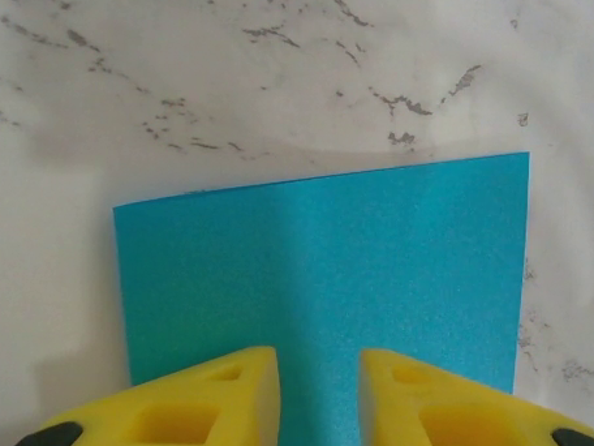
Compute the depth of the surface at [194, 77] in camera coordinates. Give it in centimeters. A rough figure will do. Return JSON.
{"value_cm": 8}
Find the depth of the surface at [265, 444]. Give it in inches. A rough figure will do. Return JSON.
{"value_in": 3}
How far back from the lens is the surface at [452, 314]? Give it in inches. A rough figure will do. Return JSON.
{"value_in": 5}
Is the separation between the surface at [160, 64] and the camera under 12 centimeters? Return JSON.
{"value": true}
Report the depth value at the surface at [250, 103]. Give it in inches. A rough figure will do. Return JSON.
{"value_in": 3}
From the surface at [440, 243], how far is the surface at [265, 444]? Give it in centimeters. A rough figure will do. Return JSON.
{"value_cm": 6}
